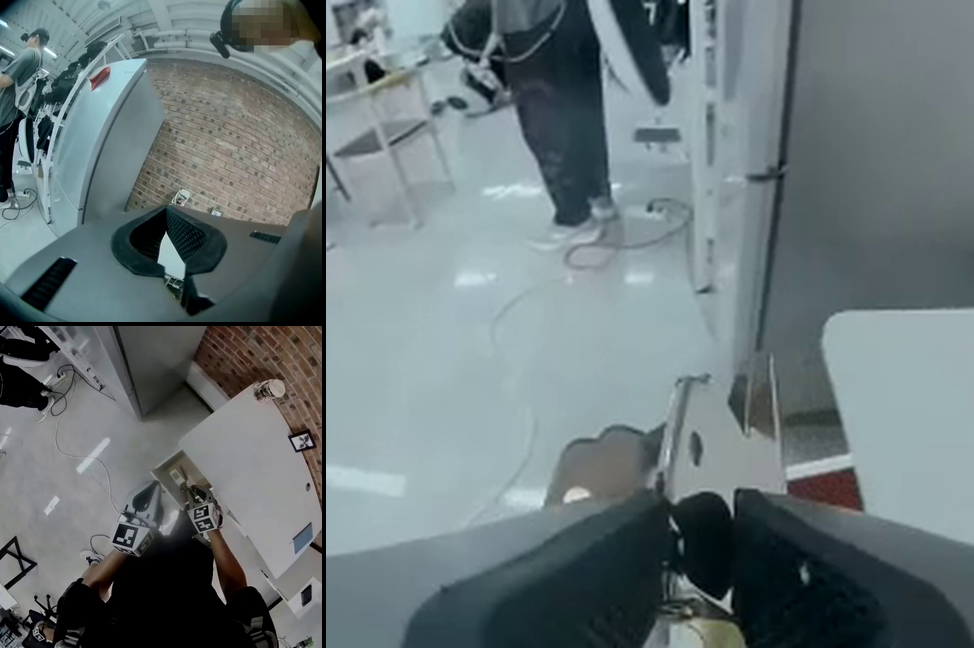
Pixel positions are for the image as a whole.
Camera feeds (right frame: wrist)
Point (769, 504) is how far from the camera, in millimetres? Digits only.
98
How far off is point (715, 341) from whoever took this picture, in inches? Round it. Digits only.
49
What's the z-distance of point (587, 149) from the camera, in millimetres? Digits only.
1411
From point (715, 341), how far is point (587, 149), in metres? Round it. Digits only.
0.80
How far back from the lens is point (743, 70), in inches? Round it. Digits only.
20
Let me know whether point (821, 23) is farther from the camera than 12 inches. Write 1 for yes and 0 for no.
1
